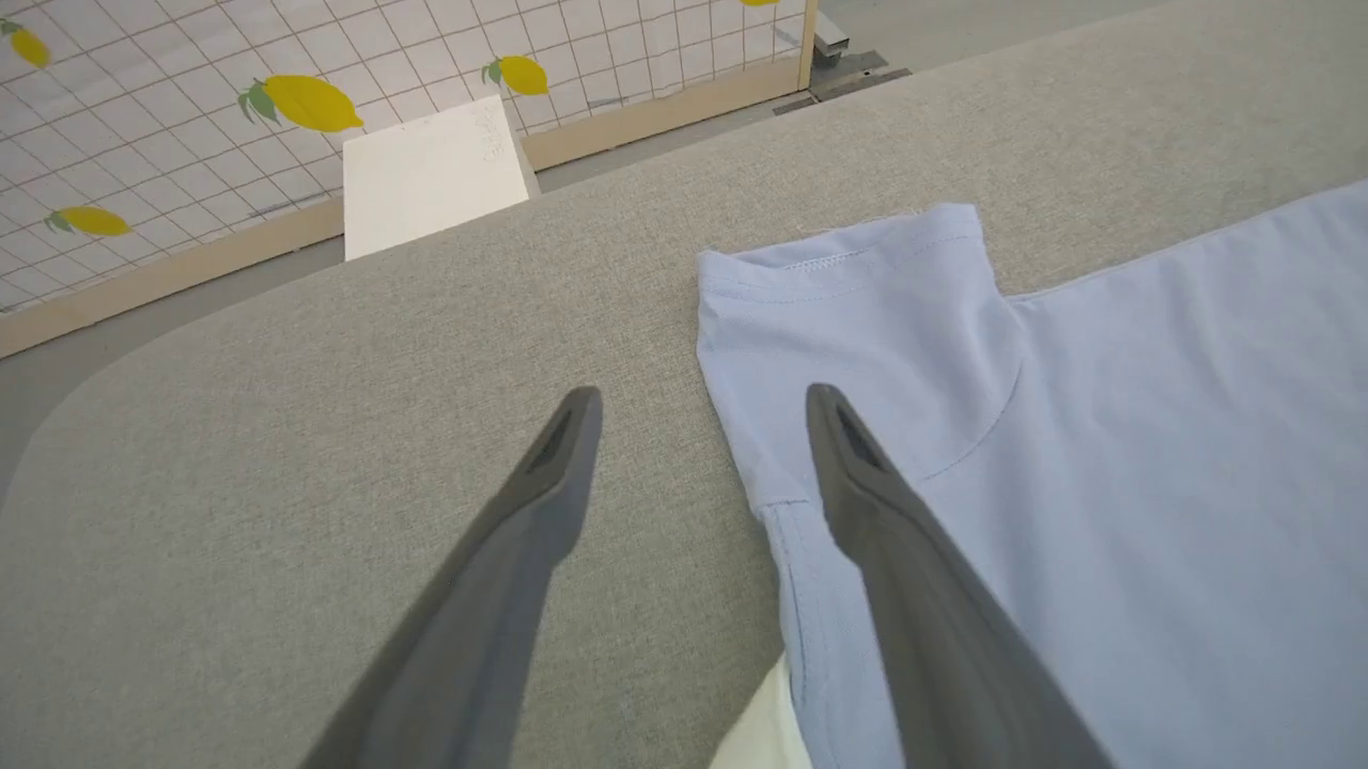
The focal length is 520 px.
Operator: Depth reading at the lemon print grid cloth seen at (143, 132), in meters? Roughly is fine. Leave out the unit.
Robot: 0.57
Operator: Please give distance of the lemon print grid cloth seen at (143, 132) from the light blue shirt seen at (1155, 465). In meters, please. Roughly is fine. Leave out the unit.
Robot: 0.94
